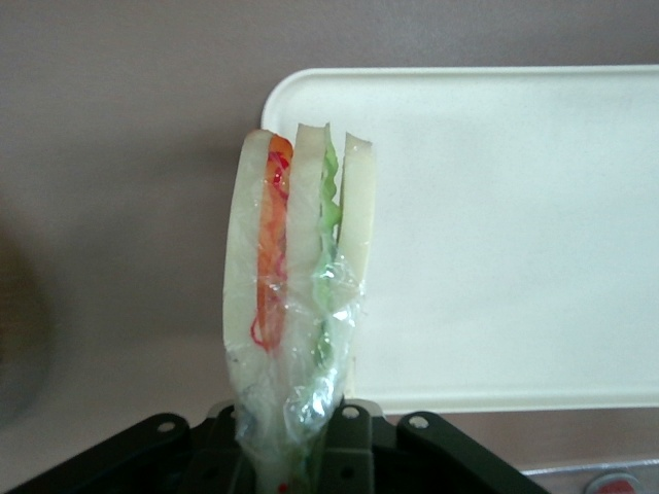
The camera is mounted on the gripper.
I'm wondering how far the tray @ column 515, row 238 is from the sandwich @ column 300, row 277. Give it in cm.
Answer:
22.3 centimeters
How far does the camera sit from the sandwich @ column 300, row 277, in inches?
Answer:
4.5 inches
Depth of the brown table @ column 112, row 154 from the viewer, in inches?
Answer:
10.2 inches
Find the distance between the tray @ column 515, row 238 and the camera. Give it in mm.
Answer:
286 millimeters
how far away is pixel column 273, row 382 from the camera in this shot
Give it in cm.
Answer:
10.4 centimeters
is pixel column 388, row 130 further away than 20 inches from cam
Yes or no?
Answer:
no
